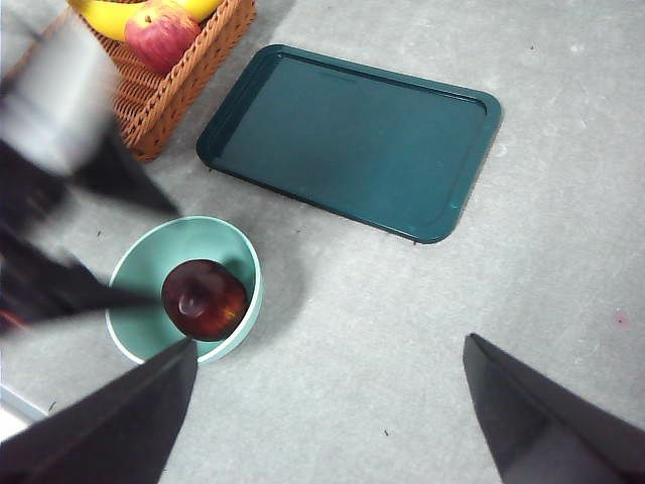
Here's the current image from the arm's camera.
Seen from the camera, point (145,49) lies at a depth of 44.6 cm.
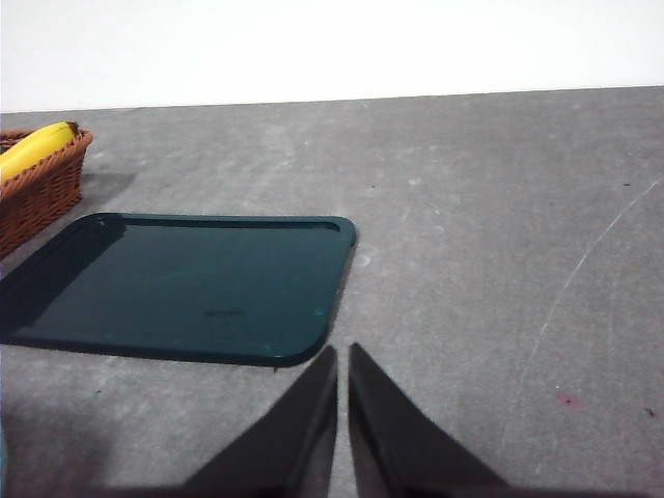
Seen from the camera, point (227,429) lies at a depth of 24.5 cm.
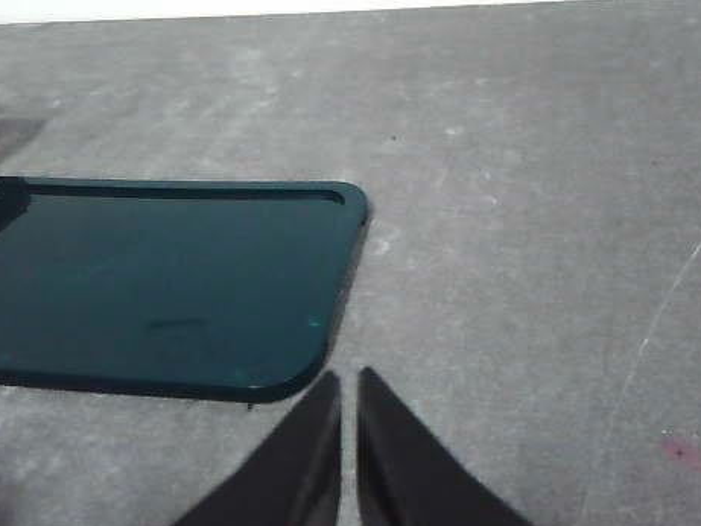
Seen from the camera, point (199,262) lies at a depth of 35.7 cm.
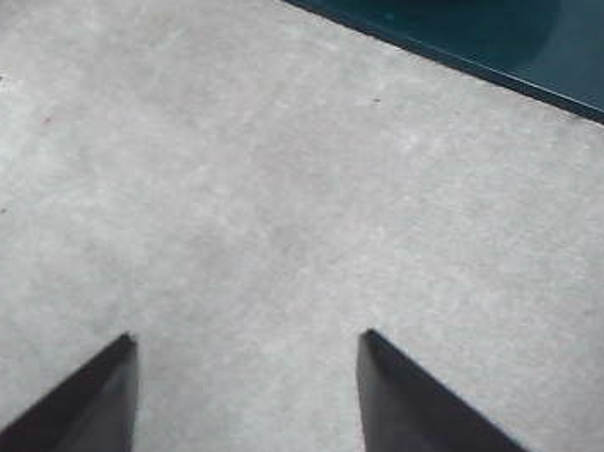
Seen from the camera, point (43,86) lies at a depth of 37.9 cm.
